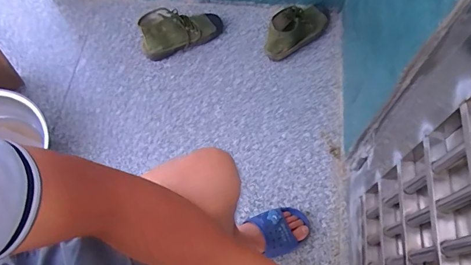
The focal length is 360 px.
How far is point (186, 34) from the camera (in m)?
1.026
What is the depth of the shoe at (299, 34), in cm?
107.6
